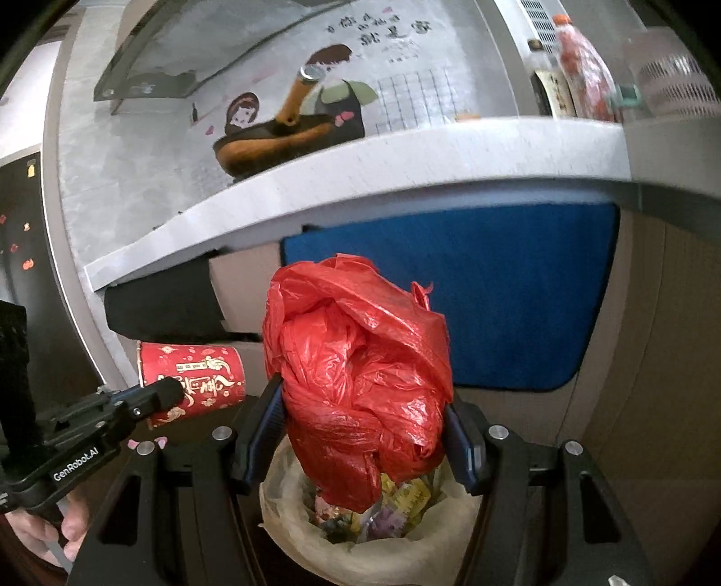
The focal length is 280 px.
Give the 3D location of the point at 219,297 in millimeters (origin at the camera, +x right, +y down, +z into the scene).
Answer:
(-221, -12, 400)

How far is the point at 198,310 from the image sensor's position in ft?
1.36

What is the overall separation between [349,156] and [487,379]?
0.919ft

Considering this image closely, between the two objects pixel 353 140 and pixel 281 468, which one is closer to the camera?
pixel 281 468

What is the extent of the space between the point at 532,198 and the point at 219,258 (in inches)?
15.86

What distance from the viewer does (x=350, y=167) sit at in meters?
0.23

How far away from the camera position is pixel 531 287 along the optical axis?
9.08 inches

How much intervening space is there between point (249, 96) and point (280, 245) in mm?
889

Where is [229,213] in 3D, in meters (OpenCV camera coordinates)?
(-0.157, -0.110, 0.297)

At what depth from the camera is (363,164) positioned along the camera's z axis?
0.23 meters

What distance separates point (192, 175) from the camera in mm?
989

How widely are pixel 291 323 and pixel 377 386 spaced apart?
41 millimetres

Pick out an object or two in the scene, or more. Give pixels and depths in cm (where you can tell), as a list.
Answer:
- counter (360, 180): 23.2 cm
- bin (360, 550)

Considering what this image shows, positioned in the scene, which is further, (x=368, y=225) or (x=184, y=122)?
(x=184, y=122)

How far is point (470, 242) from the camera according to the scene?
0.24 meters

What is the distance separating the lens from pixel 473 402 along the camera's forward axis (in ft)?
1.05

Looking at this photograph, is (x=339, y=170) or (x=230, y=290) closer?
(x=339, y=170)

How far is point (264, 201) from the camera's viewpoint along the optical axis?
274 mm
